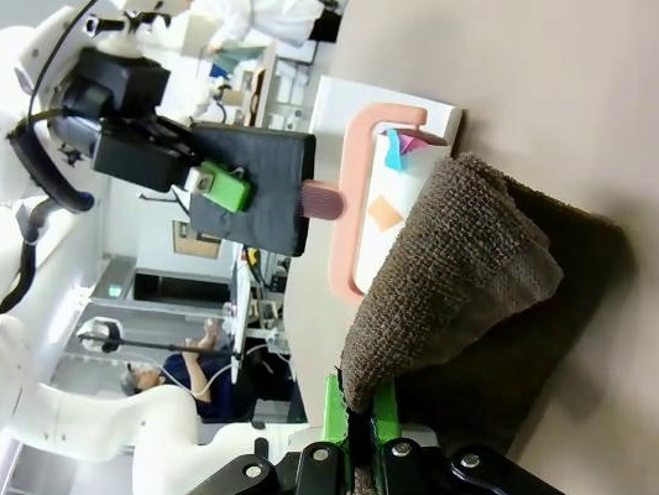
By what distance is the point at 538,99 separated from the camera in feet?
0.732

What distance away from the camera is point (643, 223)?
15.1 centimetres

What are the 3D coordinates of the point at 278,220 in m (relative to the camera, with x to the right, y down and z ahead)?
(-0.035, -0.018, 0.307)

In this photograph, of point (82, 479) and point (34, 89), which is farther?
point (82, 479)

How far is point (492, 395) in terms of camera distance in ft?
0.572

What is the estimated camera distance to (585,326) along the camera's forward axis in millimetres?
174

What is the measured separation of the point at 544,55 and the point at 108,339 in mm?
2257

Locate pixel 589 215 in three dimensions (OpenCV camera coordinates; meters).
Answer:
(0.098, -0.013, 0.153)

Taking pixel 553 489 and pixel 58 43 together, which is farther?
pixel 58 43

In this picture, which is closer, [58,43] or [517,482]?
[517,482]

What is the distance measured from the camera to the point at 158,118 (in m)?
0.340

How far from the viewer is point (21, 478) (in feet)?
8.178

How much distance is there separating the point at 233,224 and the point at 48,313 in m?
4.197

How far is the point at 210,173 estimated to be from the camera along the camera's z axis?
30.2cm

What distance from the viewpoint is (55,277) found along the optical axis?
147.20 inches

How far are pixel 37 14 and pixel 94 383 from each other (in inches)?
125.05

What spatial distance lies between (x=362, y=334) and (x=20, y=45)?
1.149 ft
